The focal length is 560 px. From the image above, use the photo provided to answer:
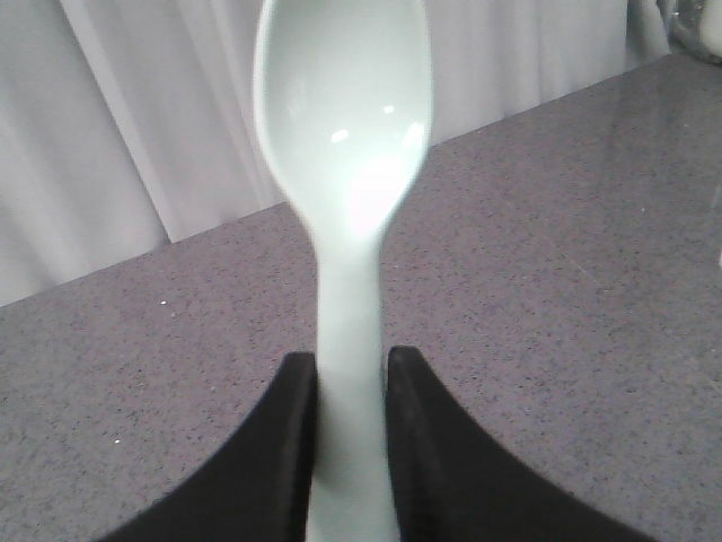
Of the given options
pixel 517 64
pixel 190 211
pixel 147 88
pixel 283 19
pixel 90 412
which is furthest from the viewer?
pixel 517 64

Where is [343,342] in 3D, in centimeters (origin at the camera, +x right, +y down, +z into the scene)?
(-0.1, 2.0, 11.6)

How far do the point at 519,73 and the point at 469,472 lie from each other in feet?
2.638

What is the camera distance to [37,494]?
1.570ft

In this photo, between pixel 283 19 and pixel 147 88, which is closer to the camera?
pixel 283 19

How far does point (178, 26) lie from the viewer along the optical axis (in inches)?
23.58

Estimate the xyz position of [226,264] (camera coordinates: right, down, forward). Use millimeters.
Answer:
(-151, 20, 674)

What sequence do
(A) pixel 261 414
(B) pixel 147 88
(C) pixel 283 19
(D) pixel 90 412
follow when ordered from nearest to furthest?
(A) pixel 261 414
(C) pixel 283 19
(D) pixel 90 412
(B) pixel 147 88

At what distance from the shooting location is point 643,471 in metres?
0.403

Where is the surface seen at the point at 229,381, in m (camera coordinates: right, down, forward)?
(-0.117, 0.128, 0.536)

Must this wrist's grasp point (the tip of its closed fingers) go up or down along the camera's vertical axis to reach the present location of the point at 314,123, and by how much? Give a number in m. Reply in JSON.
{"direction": "up", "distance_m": 0.060}

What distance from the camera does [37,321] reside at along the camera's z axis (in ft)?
2.152

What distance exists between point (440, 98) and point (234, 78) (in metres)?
0.291

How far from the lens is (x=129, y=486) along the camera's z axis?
46.9cm

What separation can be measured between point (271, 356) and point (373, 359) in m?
0.456

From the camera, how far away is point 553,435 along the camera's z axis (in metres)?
0.436

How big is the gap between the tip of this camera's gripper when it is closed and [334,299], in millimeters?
19

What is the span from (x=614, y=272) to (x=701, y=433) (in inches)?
6.90

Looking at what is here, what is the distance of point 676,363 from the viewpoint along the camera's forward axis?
1.516 feet

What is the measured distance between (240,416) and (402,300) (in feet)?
0.636

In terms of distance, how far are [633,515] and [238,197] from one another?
1.815 feet

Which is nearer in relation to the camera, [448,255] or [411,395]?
[411,395]

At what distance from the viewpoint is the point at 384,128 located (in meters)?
0.135

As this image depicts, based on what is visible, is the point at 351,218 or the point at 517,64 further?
the point at 517,64

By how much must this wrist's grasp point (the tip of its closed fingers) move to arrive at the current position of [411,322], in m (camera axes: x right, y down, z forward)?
(0.060, 0.043, 0.429)

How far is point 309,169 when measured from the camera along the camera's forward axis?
0.430 feet

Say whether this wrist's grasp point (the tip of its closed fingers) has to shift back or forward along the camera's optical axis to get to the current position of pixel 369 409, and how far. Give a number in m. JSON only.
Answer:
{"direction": "back", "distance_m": 0.024}
